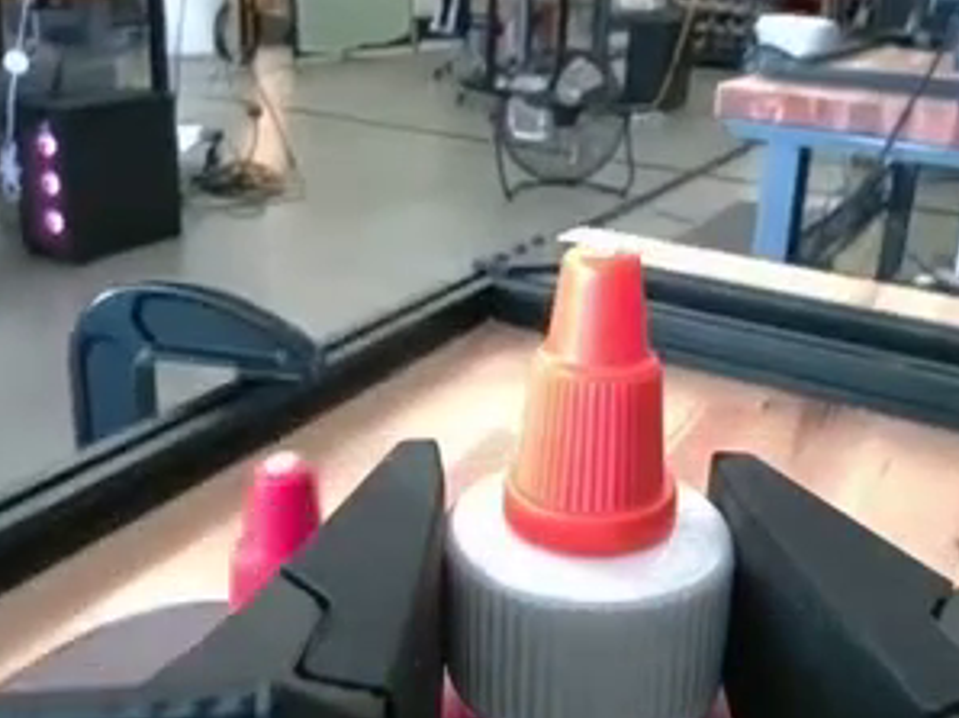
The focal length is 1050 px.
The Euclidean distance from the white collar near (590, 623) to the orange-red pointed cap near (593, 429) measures 16 millimeters.
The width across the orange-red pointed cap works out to 12 millimeters.
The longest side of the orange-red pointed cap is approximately 26 millimeters.
